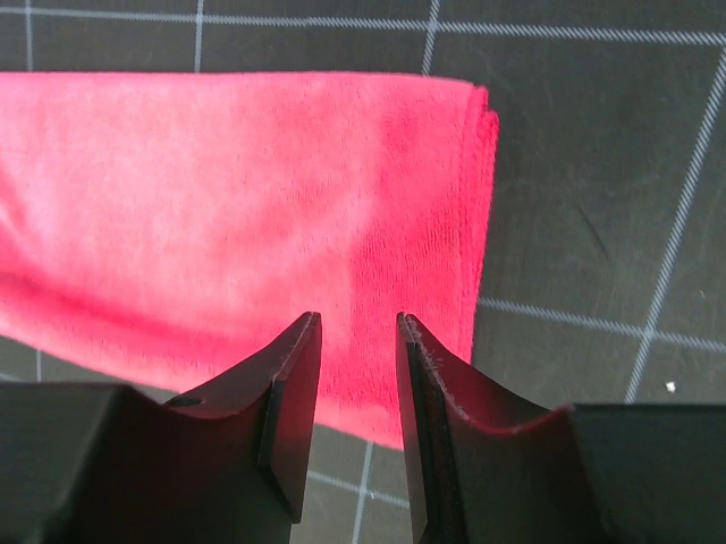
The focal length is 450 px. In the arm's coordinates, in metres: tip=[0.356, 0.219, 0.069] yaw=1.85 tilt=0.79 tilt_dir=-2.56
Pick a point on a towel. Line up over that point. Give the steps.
Towel: at (185, 210)
Going straight down, the gripper lands at: (382, 304)
Gap right in the image ~ -0.094 m
Gap up in the image ~ 0.037 m
Image right, in the arm's axes = (cos(yaw), sin(yaw)) = (cos(1.85), sin(1.85)) = (-0.276, 0.961)
Image up, in the arm's axes = (-sin(yaw), cos(yaw)) = (-0.961, -0.276)
Move = gap right * image right + gap up * image up = -0.094 * (-0.276, 0.961) + 0.037 * (-0.961, -0.276) = (-0.010, -0.101) m
Target = tip + move = (0.356, 0.219) + (-0.010, -0.101) = (0.346, 0.118) m
Length of the move = sqrt((-0.010)**2 + (-0.101)**2) = 0.101 m
Lined up before moving (within 0.02 m)? 0.101 >= 0.02, so no
